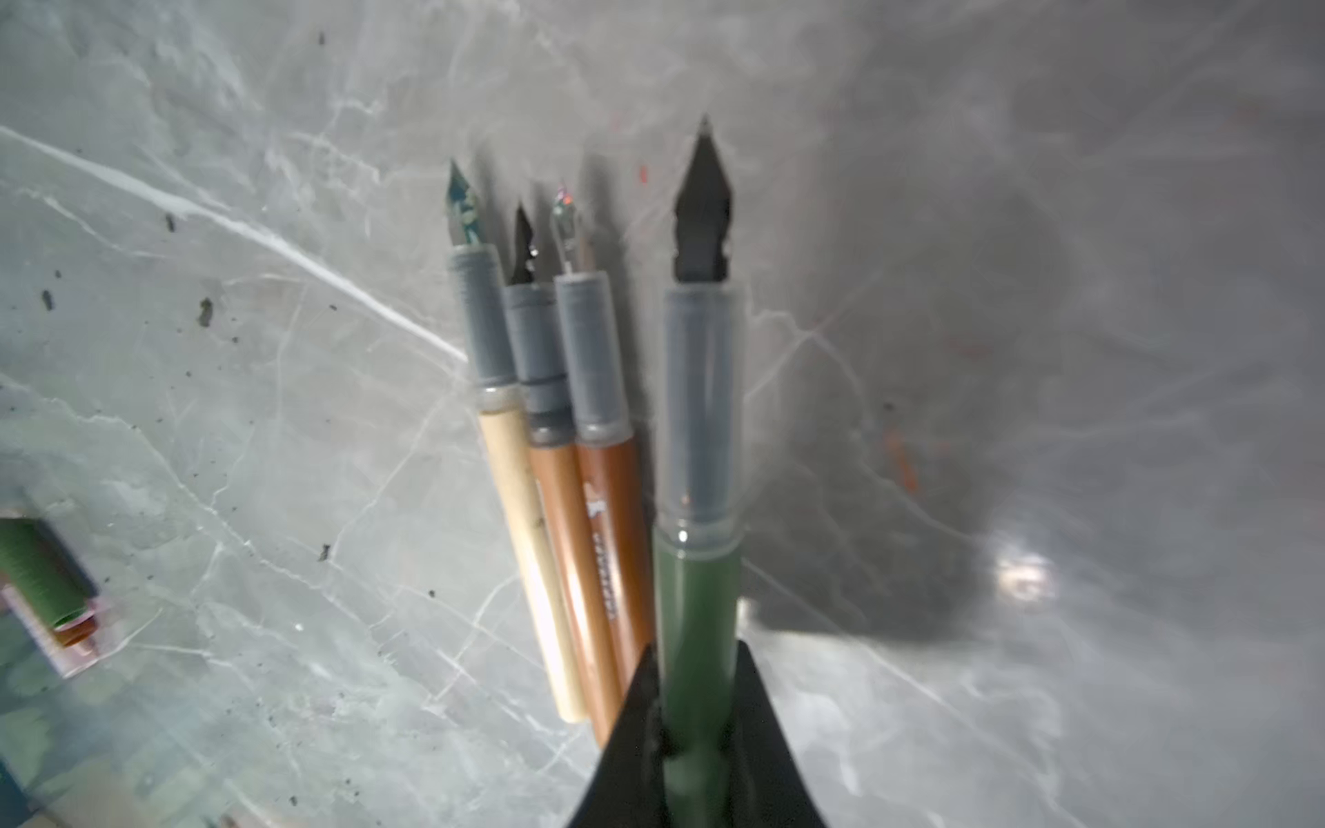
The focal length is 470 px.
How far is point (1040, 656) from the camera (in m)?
0.086
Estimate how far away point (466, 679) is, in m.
0.148
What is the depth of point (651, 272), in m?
0.090
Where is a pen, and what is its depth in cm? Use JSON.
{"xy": [471, 260], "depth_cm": 9.3}
